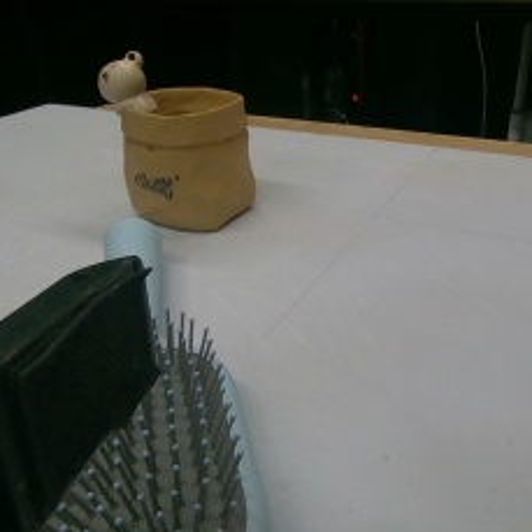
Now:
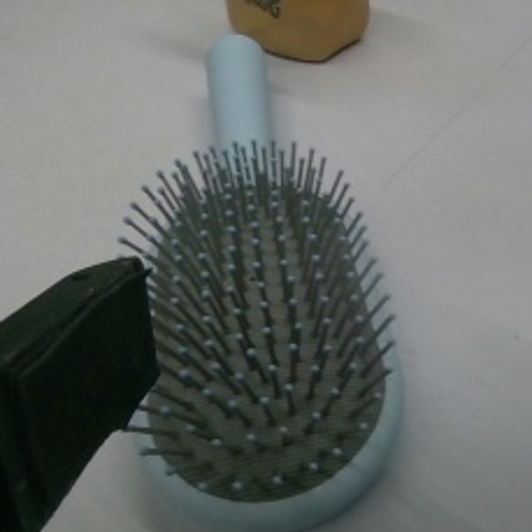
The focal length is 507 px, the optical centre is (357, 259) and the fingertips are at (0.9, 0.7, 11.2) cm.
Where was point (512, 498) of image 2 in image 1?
out of view
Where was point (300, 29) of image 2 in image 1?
[192, 206]
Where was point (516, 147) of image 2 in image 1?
[388, 284]
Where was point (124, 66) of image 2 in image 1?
[29, 254]
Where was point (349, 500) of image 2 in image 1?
out of view
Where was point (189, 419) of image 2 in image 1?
out of view
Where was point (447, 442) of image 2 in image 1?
out of view
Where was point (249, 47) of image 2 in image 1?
[142, 227]
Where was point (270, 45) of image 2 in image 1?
[168, 221]
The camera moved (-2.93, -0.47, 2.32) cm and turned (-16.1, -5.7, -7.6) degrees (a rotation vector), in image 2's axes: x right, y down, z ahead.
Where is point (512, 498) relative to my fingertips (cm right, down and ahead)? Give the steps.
Match in image 1: out of view, so can't triangulate
Depth by eye ≈ 12.9 cm
Right of the camera = (x − centre x) × depth / focal length = (512 − 357) × 12.9 / 507 = 3.9 cm
Down from the camera = (y − centre y) × depth / focal length = (498 − 259) × 12.9 / 507 = 6.1 cm
From the fingertips = (right, down, depth) − fingertips = (3.9, 6.1, 12.9) − (0.9, 0.7, 11.2) = (3.0, 5.4, 1.7) cm
Would the fingertips close on that exact spot? no
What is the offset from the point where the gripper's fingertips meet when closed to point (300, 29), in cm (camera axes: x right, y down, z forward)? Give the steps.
Match in image 1: (192, 206)
Lens distortion: small
With the camera's turn undone = (192, 206) rotated by (16.1, 5.7, 7.6) degrees = (254, 38)
Disparity in x = 254 − 300 = -46 px
Pixels from centre = 254 − 357 = -103 px
Depth = (focal length × move right − pixels from centre × move ahead) / disparity = (507 × (-2.93) − (-103) × 2.32) / (-46) = (-1485.51 − (-238.96)) / (-46) = -1246.55 / (-46) = 27.1 cm
Right of the camera ≈ -3.0 cm
Down from the camera ≈ -12.5 cm
From the fingertips = (right, down, depth) − fingertips = (-3.0, -12.5, 27.1) − (0.9, 0.7, 11.2) = (-3.9, -13.2, 15.9) cm
Would the fingertips close on that exact spot? no
